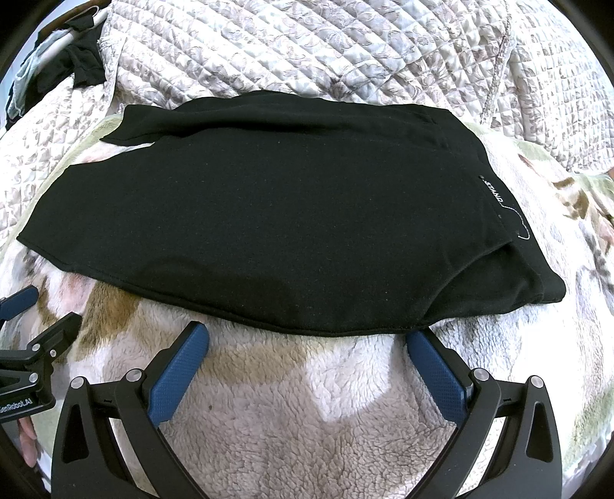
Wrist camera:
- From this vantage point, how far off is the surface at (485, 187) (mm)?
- 162 mm
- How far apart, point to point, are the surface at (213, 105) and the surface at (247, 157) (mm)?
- 179 mm
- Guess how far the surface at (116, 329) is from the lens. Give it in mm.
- 95 mm
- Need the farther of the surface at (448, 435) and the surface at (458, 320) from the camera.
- the surface at (458, 320)
